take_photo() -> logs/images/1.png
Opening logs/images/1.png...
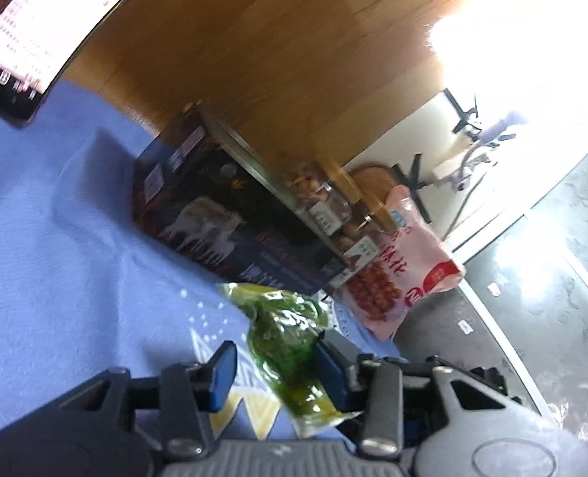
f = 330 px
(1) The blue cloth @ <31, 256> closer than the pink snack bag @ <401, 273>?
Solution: yes
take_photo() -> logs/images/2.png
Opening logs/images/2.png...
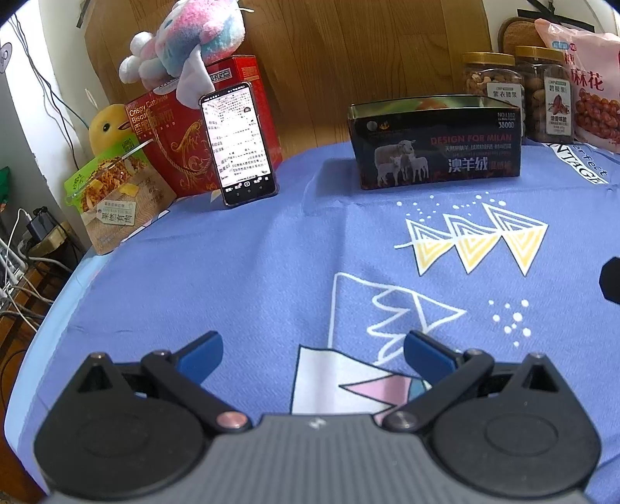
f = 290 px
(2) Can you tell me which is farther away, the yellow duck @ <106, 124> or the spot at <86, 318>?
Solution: yellow duck @ <106, 124>
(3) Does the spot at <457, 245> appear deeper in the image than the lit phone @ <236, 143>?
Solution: no
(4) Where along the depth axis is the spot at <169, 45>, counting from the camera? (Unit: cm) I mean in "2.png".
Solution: 26.0
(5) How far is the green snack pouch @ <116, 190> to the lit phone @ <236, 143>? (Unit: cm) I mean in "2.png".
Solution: 21.5
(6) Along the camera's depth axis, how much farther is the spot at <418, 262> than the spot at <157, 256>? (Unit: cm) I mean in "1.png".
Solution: 37.9
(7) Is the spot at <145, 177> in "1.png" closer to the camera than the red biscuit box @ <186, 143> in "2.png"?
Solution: yes
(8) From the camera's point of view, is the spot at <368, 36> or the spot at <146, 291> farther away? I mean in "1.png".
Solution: spot at <368, 36>
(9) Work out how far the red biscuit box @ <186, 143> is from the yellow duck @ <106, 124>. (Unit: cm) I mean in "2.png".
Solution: 17.0
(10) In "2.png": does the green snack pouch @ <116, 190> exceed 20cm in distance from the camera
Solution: yes
